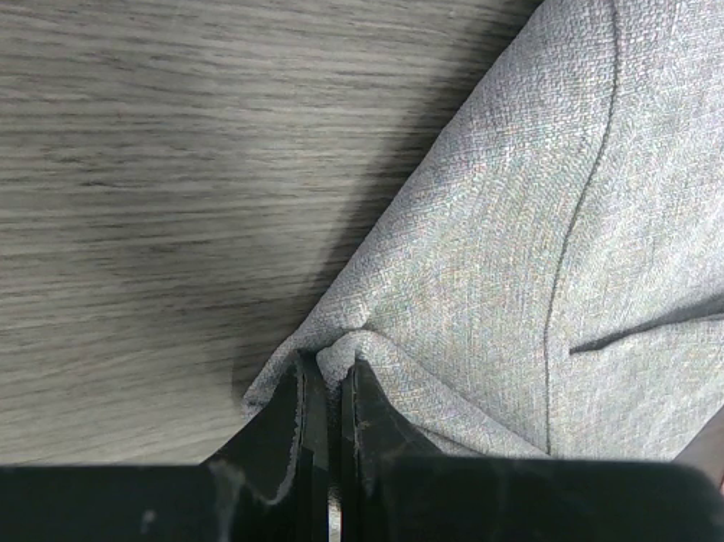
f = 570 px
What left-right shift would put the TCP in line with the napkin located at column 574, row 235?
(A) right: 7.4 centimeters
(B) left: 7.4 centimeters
(A)
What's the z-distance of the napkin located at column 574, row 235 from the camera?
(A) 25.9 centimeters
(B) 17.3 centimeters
(B)
